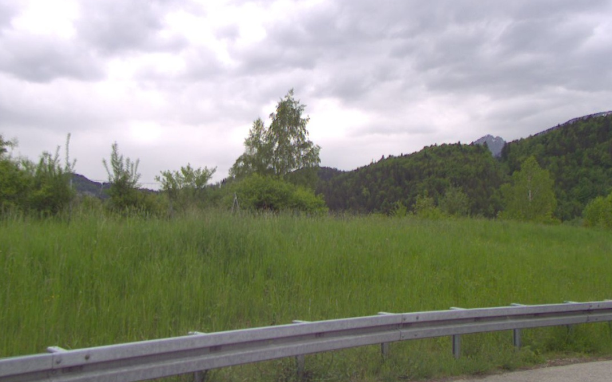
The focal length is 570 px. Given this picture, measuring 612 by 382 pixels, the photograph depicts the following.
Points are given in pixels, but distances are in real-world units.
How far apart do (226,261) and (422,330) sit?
4295mm

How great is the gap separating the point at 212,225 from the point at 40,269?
12.6 feet

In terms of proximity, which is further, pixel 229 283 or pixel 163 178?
pixel 163 178

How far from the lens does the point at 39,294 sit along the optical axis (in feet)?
21.5

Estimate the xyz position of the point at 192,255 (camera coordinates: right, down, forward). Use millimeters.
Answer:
(-1915, 1037, 9354)

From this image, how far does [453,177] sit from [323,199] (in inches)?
741

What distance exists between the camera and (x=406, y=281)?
10510 millimetres

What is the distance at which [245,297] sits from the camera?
344 inches

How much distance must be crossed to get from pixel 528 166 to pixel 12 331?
63178mm

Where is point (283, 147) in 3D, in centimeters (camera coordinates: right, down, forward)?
(-185, -328, 4537)

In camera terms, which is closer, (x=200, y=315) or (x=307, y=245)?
(x=200, y=315)

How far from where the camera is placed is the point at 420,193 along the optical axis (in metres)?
43.8

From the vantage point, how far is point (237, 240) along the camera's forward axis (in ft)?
35.0

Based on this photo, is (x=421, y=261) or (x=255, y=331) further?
(x=421, y=261)

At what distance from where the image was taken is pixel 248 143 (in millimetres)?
46517

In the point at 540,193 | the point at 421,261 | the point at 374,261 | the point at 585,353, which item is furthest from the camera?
the point at 540,193

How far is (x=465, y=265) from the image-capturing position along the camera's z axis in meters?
13.3

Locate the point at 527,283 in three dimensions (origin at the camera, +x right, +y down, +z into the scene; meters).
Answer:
(4.62, 1.91, 12.60)

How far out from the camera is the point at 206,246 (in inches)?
394

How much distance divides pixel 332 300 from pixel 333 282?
745mm

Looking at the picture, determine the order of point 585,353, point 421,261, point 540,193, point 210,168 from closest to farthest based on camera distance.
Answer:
point 585,353 → point 421,261 → point 210,168 → point 540,193

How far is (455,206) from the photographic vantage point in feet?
139

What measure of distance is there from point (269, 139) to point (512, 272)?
3261 cm
